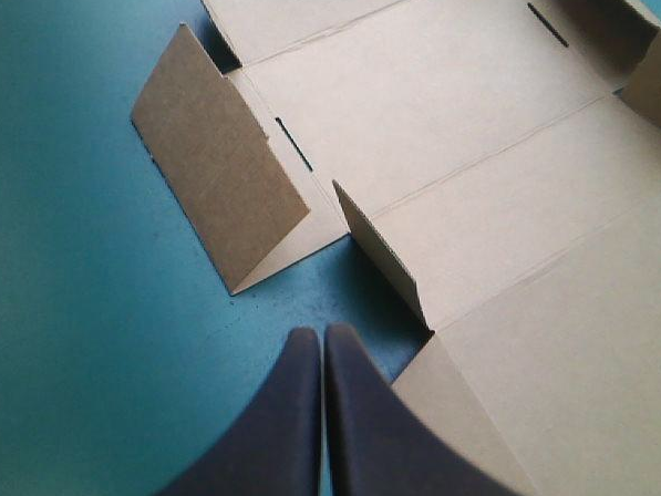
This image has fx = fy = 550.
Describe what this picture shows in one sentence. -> An unfolded brown cardboard box with raised flaps lies on a blue-green surface, with dark gripper fingers at the bottom edge.
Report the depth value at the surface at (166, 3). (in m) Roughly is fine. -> 0.49 m
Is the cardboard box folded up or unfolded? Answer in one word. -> Unfolded
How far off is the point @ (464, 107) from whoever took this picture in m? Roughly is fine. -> 0.47 m
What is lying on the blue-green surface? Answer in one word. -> Cardboard
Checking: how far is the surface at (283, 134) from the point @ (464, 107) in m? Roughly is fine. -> 0.16 m
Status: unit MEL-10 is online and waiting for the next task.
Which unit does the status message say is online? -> The unit online is MEL-10.
